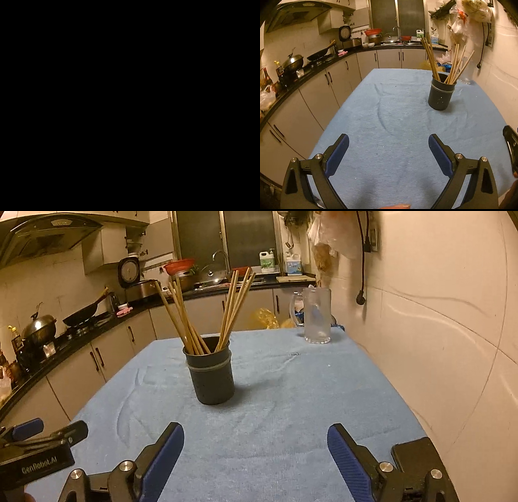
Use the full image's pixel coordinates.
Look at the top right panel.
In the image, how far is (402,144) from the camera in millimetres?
225

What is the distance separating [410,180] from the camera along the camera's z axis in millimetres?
154

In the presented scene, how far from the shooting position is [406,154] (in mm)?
204

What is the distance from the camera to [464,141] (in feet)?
0.666

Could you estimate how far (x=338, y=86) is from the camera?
1122 millimetres

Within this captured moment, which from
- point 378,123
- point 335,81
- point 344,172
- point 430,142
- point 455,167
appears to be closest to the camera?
point 455,167

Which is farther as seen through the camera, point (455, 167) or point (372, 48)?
point (372, 48)

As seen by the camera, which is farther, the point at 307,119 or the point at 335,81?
the point at 335,81

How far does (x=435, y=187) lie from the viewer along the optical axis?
133mm

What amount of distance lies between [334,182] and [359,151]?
0.101 meters

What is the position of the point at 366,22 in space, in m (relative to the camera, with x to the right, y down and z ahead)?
(-0.440, -1.631, 1.481)

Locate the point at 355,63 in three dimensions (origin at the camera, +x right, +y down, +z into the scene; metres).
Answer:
(-0.539, -0.660, 1.463)

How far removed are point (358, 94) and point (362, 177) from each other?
0.324 meters

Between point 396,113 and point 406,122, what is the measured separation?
0.047 meters

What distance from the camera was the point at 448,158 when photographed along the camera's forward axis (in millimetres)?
63

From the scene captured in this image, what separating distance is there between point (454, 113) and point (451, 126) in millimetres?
64

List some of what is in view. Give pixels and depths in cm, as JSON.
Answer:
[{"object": "light blue terry cloth", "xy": [389, 144], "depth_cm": 22.7}]

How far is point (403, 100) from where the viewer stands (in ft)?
1.180
